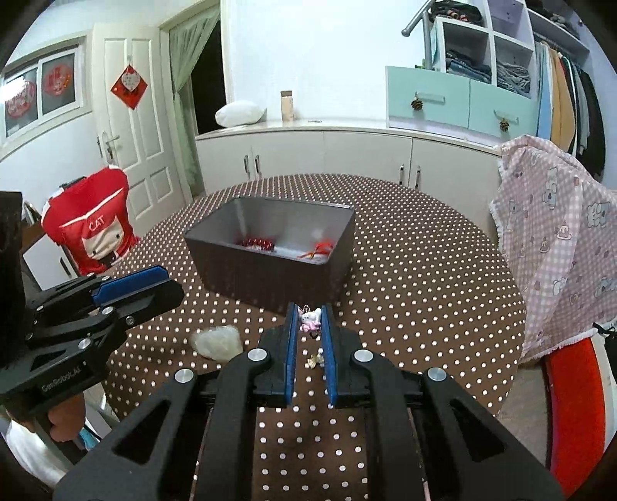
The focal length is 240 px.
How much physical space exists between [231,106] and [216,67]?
87.3 cm

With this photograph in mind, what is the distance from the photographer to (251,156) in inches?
43.32

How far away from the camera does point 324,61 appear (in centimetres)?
106.4

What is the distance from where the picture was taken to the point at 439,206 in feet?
1.21

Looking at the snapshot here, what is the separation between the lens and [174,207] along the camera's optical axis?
2.04 metres

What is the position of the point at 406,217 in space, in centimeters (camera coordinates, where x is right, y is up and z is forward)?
(15.0, 5.1, 34.0)

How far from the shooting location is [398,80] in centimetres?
74.6

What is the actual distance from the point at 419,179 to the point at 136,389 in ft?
3.42

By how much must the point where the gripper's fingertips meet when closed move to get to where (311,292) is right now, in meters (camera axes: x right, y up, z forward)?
(0.001, 0.006, 0.045)

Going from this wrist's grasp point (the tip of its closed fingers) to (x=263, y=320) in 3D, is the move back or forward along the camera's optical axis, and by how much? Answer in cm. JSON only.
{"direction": "forward", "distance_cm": 7.2}

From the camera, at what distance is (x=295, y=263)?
6.41 inches

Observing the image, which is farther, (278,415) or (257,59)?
(257,59)

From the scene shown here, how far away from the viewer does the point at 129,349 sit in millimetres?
167

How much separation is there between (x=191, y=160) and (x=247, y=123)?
115.1 cm

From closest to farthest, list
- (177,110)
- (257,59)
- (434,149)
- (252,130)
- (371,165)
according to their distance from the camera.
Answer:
(434,149) < (371,165) < (252,130) < (257,59) < (177,110)

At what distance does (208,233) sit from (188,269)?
0.218 feet

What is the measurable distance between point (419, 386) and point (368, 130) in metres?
0.97

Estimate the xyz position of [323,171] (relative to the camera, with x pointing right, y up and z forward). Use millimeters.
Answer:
(70, 356, 1020)

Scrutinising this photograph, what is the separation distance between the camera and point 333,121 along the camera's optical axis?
3.507 feet

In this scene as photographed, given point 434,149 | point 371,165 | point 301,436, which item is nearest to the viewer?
point 301,436

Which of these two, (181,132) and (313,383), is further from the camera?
(181,132)

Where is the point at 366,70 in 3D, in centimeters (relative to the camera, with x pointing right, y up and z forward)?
(32.9, 101.0, 101.7)

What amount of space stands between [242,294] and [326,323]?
12.9cm

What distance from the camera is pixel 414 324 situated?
18.6cm

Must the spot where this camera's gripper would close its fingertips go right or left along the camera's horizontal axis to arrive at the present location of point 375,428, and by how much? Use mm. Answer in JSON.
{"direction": "right", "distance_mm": 16}

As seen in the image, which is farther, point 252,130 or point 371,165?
point 252,130

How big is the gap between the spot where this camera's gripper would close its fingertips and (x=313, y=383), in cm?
6.3
